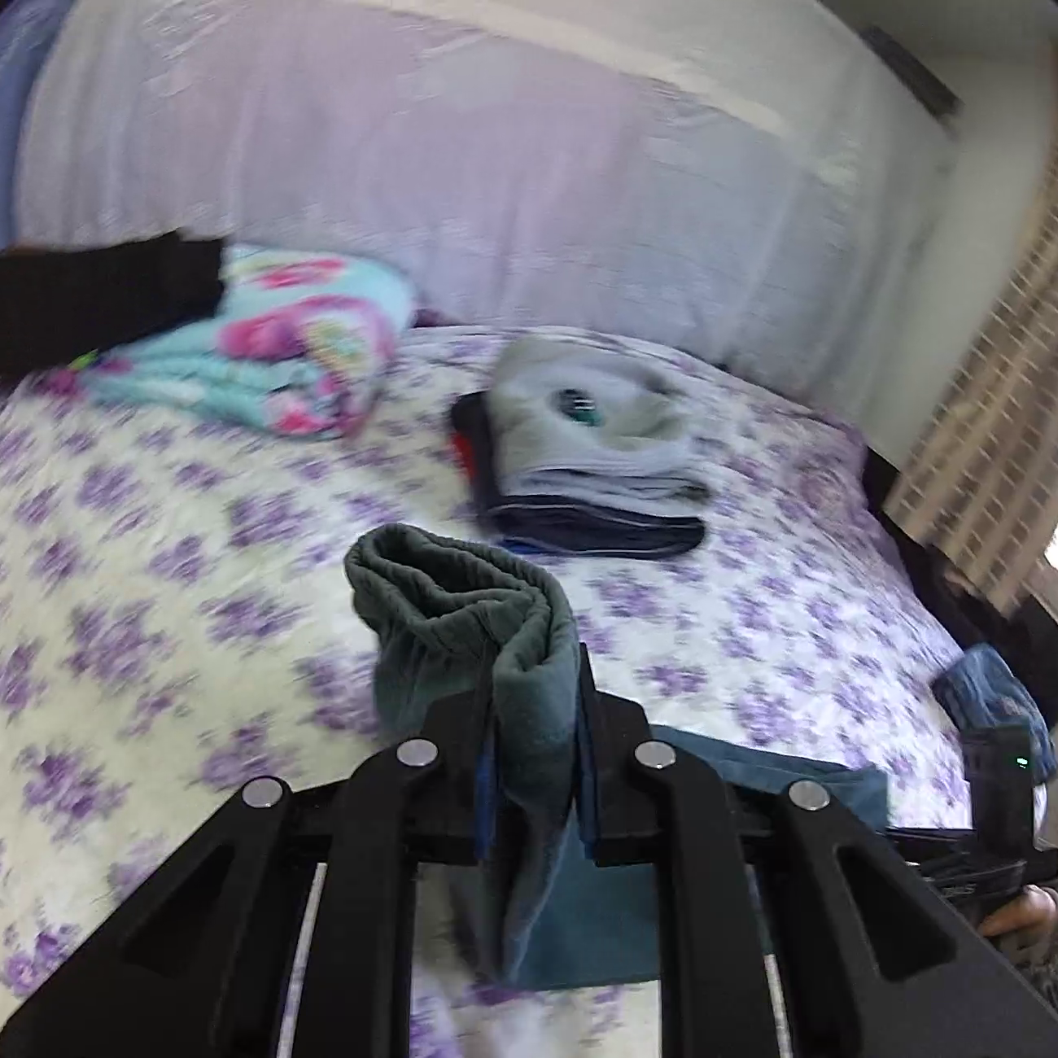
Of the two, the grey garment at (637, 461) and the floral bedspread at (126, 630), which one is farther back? The grey garment
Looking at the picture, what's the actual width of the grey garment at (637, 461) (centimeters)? Roughly 19.5 cm
